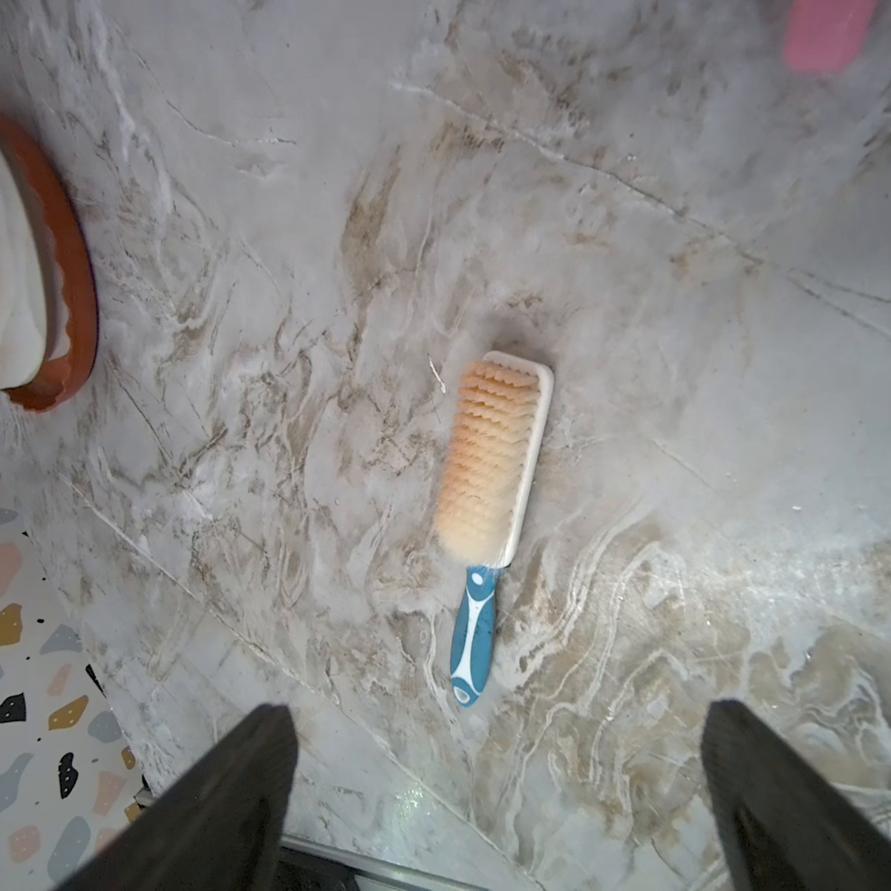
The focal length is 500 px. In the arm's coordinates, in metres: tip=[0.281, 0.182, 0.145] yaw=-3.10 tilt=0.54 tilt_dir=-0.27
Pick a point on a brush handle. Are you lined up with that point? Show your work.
Brush handle: at (479, 595)
Spot straight below the gripper: (664, 487)
Offset right in the image ≈ -0.082 m
Offset up in the image ≈ -0.068 m
Image right, in the arm's axes = (cos(yaw), sin(yaw)) = (cos(-3.10), sin(-3.10)) = (-0.999, -0.042)
Image up, in the arm's axes = (-sin(yaw), cos(yaw)) = (0.042, -0.999)
Move = offset right · image right + offset up · image up = -0.082 · (-0.999, -0.042) + (-0.068) · (0.042, -0.999) = (0.079, 0.071) m
Target = tip + move = (0.281, 0.182) + (0.079, 0.071) = (0.360, 0.253) m
Length of the move = √(0.079² + 0.071²) = 0.106 m
Lined up (within 0.02 m)? 0.106 ≥ 0.02, so no
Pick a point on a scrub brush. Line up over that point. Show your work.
Scrub brush: at (504, 394)
Spot straight below the gripper: (664, 487)
Offset right in the image ≈ -0.059 m
Offset up in the image ≈ 0.035 m
Image right, in the arm's axes = (cos(yaw), sin(yaw)) = (cos(-3.10), sin(-3.10)) = (-0.999, -0.042)
Image up, in the arm's axes = (-sin(yaw), cos(yaw)) = (0.042, -0.999)
Move = offset right · image right + offset up · image up = -0.059 · (-0.999, -0.042) + 0.035 · (0.042, -0.999) = (0.060, -0.032) m
Target = tip + move = (0.281, 0.182) + (0.060, -0.032) = (0.341, 0.150) m
Length of the move = √(0.060² + (-0.032)²) = 0.068 m
Lined up already (within 0.02 m)? 0.068 ≥ 0.02, so no
